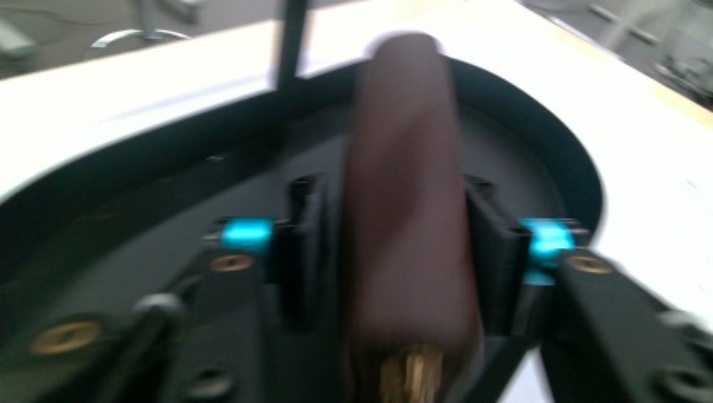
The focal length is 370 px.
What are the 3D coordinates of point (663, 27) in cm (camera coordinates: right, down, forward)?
(212.6, -120.8, 251.5)

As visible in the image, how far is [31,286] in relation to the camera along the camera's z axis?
0.12m

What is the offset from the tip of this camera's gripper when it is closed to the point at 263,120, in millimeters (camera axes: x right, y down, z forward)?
(-55, -47, 63)

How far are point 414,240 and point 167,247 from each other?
0.11m

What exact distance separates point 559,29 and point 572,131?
0.27 m

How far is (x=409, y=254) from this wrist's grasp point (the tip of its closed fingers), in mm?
34

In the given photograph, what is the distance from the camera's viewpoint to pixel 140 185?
14.8 centimetres

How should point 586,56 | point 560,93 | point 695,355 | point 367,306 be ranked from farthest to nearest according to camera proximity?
point 586,56
point 560,93
point 367,306
point 695,355

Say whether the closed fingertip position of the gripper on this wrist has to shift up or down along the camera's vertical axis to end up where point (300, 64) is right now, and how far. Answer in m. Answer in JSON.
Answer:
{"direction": "up", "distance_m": 0.069}

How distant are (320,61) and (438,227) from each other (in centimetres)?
21.4

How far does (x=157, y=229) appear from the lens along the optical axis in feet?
0.48

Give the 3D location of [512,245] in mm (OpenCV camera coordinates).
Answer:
(33, 10, 79)

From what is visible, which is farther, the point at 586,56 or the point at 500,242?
the point at 586,56

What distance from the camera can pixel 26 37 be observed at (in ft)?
3.61

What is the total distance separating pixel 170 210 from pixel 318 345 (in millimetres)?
83

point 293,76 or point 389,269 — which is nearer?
point 389,269

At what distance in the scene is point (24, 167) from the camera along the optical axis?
0.16 metres

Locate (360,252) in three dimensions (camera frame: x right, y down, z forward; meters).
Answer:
(0.001, 0.011, 0.081)

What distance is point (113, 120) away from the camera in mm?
191

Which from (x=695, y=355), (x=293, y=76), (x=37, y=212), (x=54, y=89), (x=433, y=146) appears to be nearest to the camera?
(x=695, y=355)

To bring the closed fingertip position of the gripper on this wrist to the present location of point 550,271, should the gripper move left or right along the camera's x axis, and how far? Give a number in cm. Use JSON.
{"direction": "right", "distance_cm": 3.1}

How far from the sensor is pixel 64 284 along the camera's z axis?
0.13 m

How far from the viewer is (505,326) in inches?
3.22

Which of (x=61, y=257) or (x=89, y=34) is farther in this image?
(x=89, y=34)

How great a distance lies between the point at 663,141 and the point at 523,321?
12.87 inches

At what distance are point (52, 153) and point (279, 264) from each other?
148 mm

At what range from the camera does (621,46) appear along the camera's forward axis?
2524 millimetres
